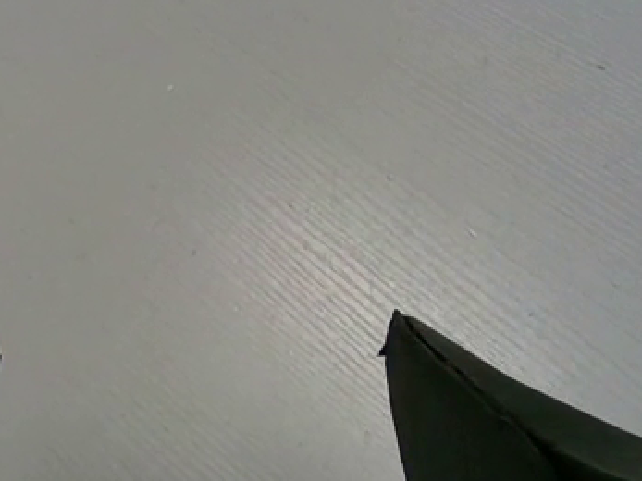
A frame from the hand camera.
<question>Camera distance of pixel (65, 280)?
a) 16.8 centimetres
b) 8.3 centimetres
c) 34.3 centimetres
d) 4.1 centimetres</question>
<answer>c) 34.3 centimetres</answer>
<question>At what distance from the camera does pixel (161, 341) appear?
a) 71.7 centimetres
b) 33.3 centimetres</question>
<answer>b) 33.3 centimetres</answer>
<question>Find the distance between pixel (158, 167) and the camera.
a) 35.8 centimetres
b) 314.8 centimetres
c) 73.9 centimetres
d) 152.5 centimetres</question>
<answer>a) 35.8 centimetres</answer>
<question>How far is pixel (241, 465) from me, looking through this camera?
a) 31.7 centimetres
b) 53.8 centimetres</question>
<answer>a) 31.7 centimetres</answer>
